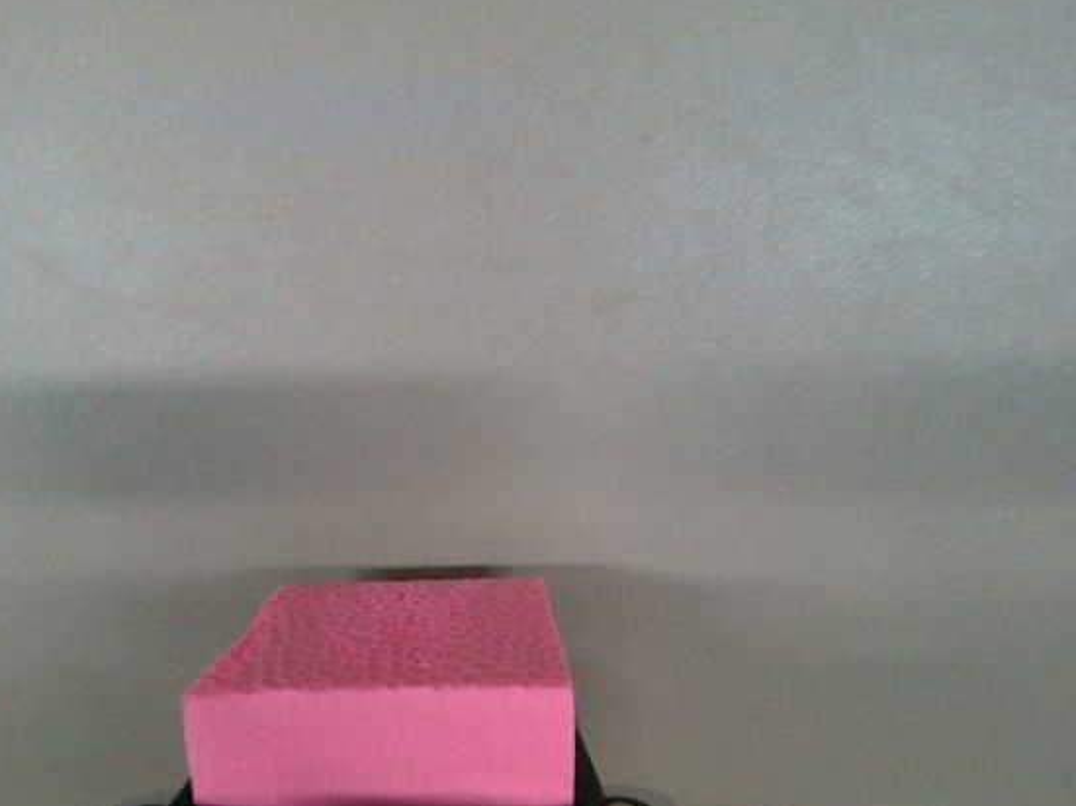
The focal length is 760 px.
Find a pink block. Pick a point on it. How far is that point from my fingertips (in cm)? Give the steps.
Where the fingertips would meet: pixel (404, 738), depth ≈ 16.4 cm
Pink block: pixel (382, 734), depth ≈ 10.9 cm
Forward = object depth − fingertip depth = 10.9 − 16.4 = -5.5 cm
Right of the fingertips ≈ 0.0 cm
Down from the fingertips ≈ -2.1 cm
Total distance = √(forward² + right² + down²) = √((-5.5)² + 0.0² + (-2.1)²) = 5.9 cm
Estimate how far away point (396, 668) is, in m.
0.116
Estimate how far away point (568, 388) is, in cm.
18.4
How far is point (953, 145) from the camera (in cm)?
16.6
